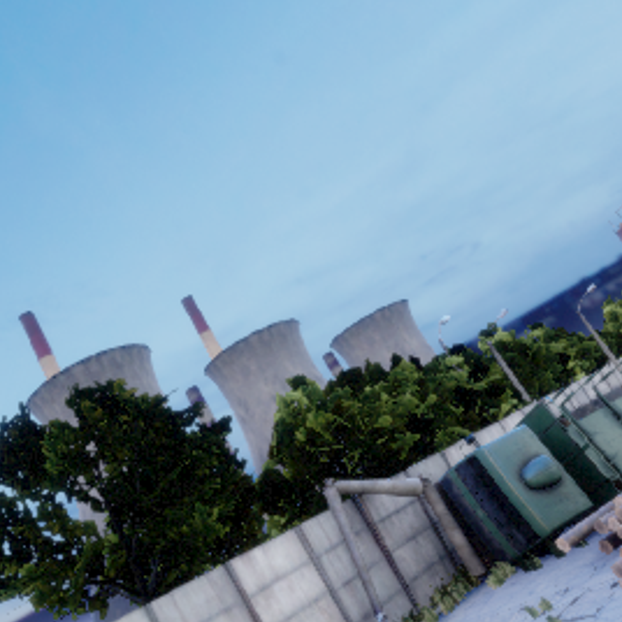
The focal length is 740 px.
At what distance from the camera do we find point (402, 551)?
2288 centimetres

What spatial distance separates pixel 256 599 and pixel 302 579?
1881mm

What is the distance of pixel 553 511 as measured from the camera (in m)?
21.5

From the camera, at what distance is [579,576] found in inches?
695

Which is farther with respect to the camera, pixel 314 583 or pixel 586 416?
pixel 586 416

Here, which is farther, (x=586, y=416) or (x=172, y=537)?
(x=586, y=416)

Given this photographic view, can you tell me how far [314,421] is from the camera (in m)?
27.7

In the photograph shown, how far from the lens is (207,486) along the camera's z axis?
20806 mm

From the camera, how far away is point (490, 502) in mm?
22504

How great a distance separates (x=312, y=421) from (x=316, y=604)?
9.05 m

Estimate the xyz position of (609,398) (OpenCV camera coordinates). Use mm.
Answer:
(9369, 2989, 27100)

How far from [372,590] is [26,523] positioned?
9.38 m

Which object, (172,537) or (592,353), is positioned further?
(592,353)

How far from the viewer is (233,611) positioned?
1731cm

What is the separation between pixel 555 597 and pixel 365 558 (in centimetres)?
592

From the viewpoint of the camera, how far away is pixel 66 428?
2023 centimetres

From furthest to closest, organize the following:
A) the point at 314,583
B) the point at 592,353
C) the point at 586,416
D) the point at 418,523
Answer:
the point at 592,353, the point at 586,416, the point at 418,523, the point at 314,583

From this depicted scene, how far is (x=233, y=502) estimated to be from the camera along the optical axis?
920 inches

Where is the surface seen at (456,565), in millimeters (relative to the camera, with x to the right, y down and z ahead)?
(4188, 8046, 24483)

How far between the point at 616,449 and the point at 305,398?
23220 millimetres

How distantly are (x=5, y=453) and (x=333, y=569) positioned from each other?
32.3 feet

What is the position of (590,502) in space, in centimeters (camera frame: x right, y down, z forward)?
(718, 527, 2199)

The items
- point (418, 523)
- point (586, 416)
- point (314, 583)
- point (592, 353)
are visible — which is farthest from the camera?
point (592, 353)
